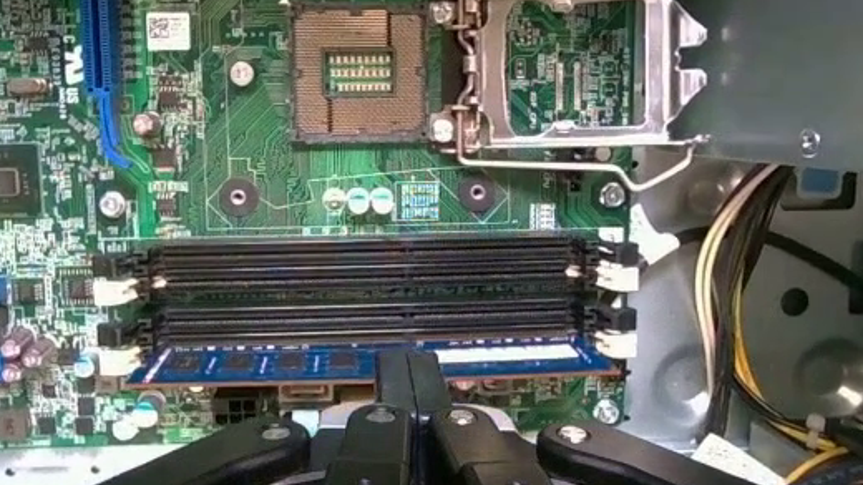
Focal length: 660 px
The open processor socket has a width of 39 millimeters.
